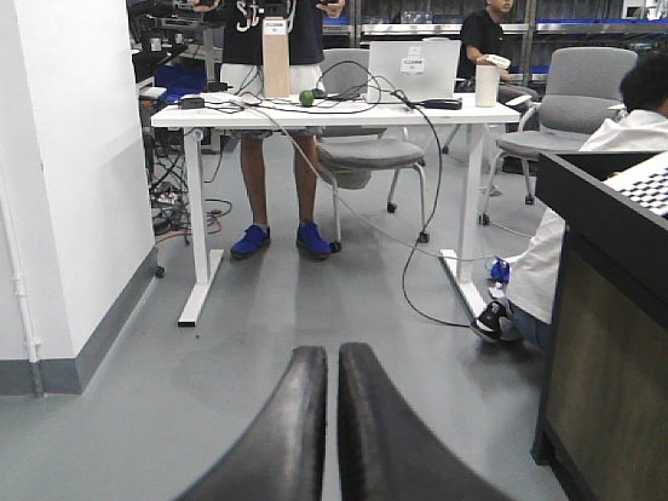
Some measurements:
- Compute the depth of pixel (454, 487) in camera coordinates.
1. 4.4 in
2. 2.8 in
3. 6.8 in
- 2. 2.8 in
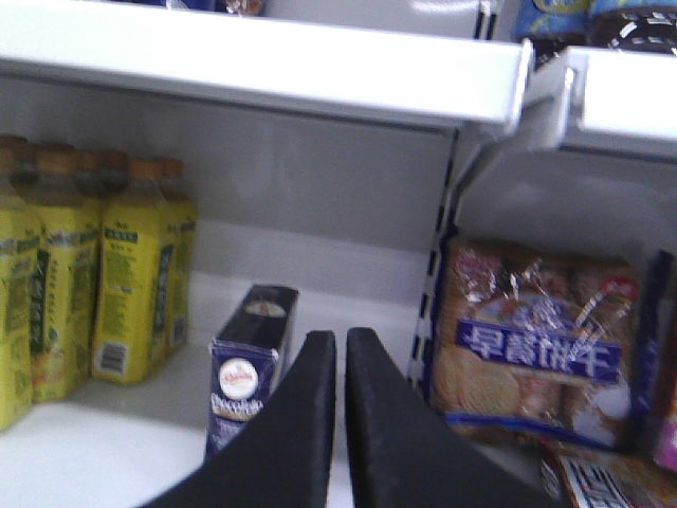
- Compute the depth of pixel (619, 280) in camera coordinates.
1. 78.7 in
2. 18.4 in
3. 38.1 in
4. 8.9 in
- 2. 18.4 in
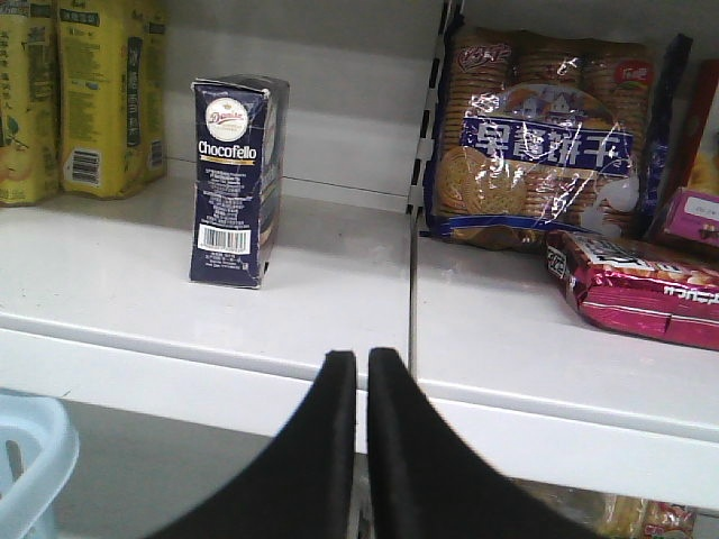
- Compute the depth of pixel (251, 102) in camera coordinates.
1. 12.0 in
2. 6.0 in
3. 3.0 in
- 1. 12.0 in
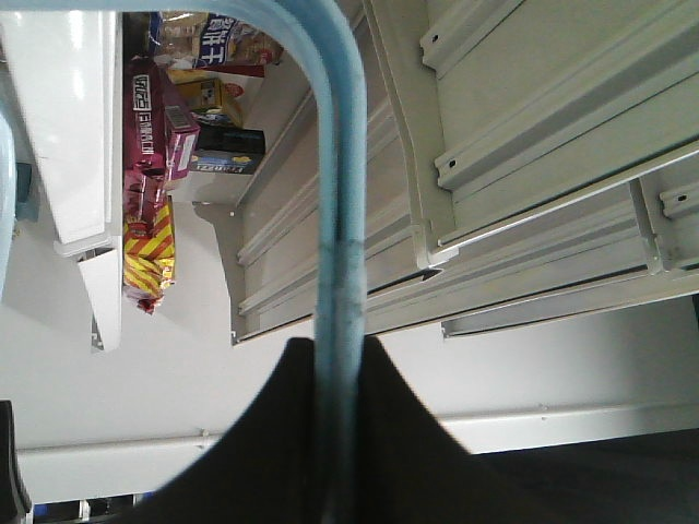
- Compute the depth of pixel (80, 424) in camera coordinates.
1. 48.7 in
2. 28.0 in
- 1. 48.7 in
